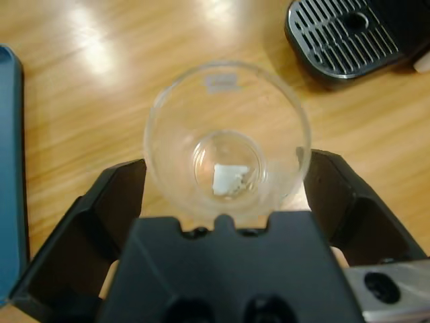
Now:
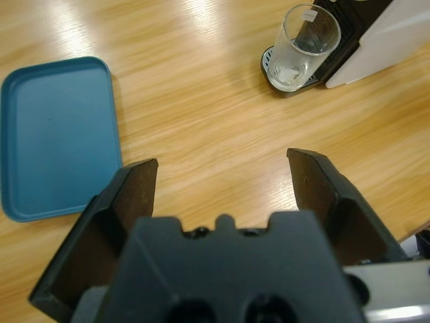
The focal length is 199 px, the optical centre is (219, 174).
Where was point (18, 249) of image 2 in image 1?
out of view
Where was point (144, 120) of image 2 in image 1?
[69, 146]
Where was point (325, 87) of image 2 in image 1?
[413, 71]
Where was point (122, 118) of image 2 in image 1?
[35, 143]
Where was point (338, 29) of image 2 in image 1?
out of view
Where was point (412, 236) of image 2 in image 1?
out of view
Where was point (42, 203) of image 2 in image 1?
out of view
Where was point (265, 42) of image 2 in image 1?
out of view
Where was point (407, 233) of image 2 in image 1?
out of view
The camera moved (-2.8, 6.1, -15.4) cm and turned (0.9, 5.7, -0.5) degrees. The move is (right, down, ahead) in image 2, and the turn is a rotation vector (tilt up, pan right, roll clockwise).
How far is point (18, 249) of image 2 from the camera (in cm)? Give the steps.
Same point in image 1: out of view, so can't triangulate
Depth by eye ≈ 27.0 cm
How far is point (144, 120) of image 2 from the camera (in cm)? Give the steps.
Same point in image 1: (69, 146)
Lens distortion: small
Corrected for the turn = (69, 146) rotated by (-0.9, -5.7, 0.5) degrees = (36, 145)
Parallax in x = 36 − 144 = -108 px
Pixels from centre = 36 − 219 = -183 px
Depth = (focal length × move right − pixels from centre × move ahead) / parallax = (199 × (-2.8) − (-183) × (-15.4)) / (-108) = (-557.2 − 2818.2) / (-108) = -3375.4 / (-108) = 31.3 cm
